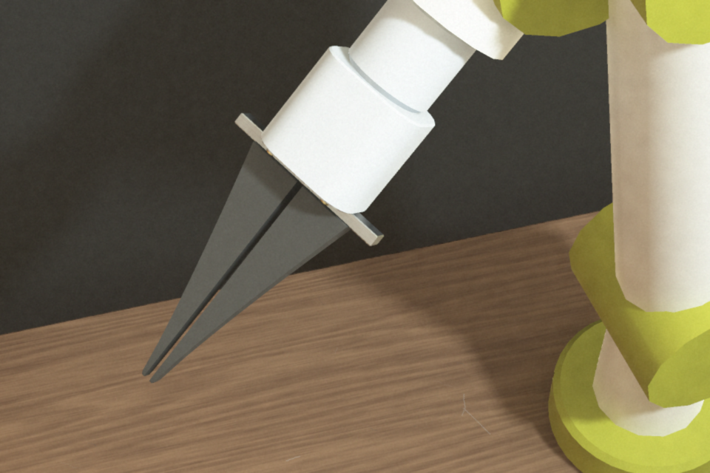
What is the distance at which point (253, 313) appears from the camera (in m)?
1.18

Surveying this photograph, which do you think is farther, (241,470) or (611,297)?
(241,470)

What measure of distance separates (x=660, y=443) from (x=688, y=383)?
0.305 feet

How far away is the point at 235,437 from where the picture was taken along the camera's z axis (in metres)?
1.12

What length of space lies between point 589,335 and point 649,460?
3.69 inches

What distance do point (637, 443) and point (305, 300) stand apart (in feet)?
0.79

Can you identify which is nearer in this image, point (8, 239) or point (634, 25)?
point (634, 25)

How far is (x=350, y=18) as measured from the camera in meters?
1.09

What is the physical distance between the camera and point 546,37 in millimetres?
1155

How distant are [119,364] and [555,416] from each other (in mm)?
281

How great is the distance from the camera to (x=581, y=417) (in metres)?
1.09

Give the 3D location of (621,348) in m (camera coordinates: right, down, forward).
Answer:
(0.150, 0.063, 1.010)

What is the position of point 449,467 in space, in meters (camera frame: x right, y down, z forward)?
(0.059, 0.144, 1.113)

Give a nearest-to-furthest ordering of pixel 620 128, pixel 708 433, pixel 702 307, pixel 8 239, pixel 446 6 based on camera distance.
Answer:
pixel 446 6
pixel 620 128
pixel 702 307
pixel 708 433
pixel 8 239

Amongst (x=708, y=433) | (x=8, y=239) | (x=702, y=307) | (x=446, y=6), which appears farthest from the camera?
(x=8, y=239)

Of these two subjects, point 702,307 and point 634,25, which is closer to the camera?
point 634,25

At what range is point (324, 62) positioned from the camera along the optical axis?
0.80 meters

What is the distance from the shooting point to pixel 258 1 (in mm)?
1057

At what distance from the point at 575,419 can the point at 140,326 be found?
0.29 meters

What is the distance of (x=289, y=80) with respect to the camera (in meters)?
1.12

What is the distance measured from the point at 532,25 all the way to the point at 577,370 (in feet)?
1.26

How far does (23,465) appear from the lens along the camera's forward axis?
1.11 meters

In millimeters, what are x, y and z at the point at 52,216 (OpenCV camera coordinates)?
(-198, -13, 1171)
